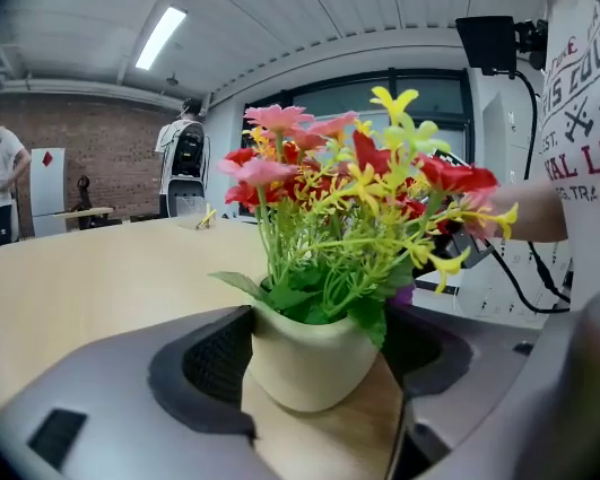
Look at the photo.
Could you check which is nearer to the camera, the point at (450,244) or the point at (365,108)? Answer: The point at (450,244).
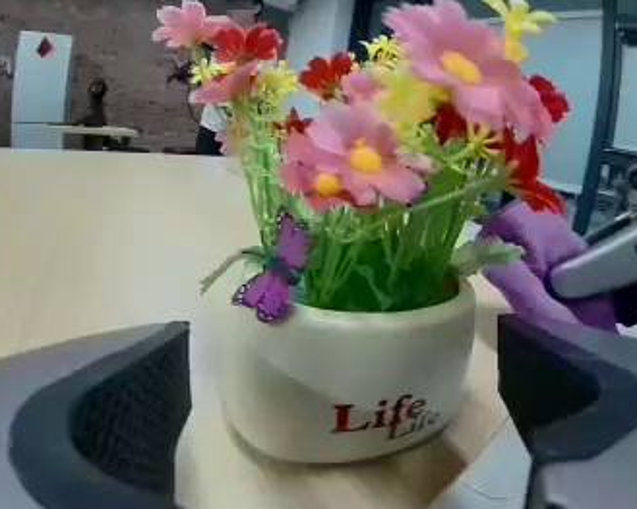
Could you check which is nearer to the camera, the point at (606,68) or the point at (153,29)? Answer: The point at (606,68).
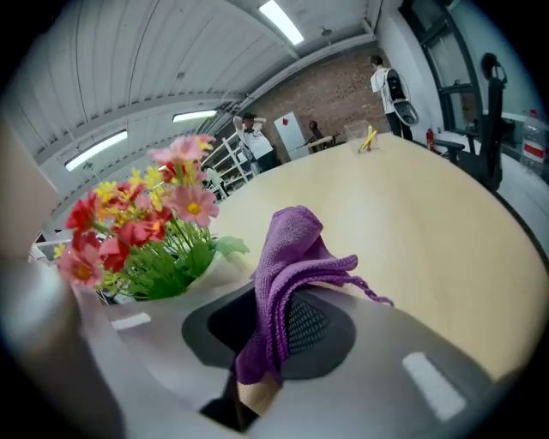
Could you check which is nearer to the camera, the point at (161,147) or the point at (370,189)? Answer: The point at (370,189).
